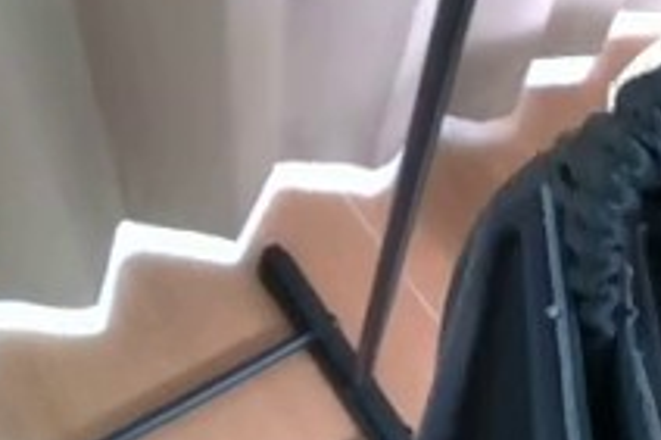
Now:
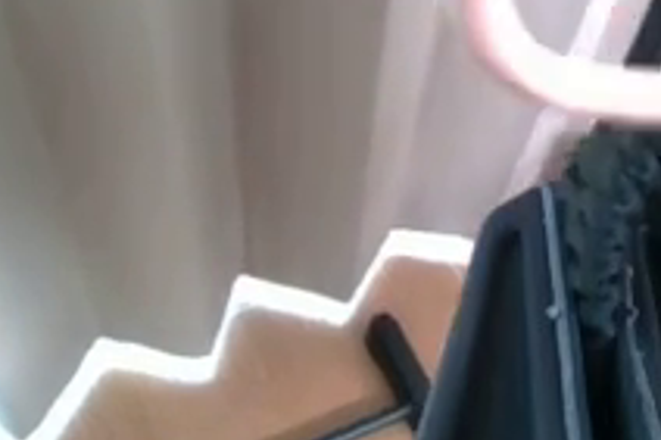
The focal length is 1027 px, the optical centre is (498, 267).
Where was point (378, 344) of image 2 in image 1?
[271, 276]
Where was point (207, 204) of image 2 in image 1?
[66, 148]
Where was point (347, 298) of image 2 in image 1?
[236, 235]
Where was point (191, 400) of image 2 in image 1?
[83, 352]
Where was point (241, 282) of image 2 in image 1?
[123, 229]
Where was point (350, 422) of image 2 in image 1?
[250, 357]
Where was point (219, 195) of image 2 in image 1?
[80, 137]
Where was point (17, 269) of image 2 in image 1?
out of view
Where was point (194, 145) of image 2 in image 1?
[40, 85]
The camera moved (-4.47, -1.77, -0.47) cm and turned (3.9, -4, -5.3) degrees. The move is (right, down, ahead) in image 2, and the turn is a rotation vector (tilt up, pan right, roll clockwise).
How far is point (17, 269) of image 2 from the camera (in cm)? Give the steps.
Match in image 1: out of view, so can't triangulate
Depth by eye ≈ 90.6 cm
